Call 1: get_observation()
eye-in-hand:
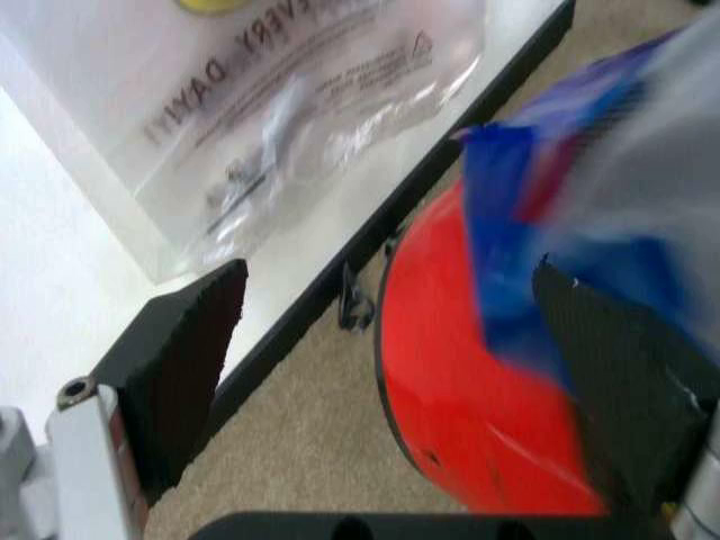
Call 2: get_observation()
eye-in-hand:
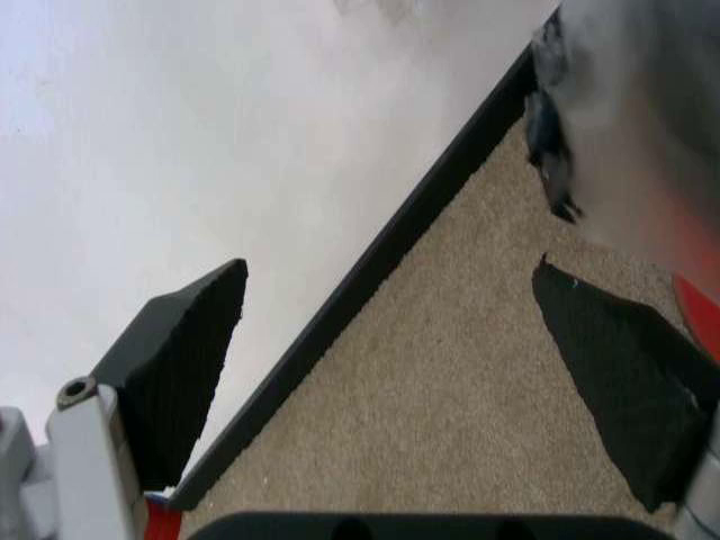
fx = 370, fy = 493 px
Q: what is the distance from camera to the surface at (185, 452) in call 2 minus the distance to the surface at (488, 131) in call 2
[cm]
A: approx. -35.8cm
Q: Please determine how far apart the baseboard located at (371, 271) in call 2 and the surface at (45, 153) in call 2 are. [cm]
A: approx. 35.3cm
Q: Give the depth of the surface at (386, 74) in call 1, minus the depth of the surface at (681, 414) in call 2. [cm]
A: 26.3cm
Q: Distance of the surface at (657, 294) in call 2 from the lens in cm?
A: approx. 30.3cm
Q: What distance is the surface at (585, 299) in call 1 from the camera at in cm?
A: approx. 10.0cm
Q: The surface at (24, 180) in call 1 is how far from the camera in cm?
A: approx. 26.6cm
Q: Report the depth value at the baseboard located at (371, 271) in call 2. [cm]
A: approx. 49.6cm
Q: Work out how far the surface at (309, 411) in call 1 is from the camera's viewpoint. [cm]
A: approx. 49.0cm
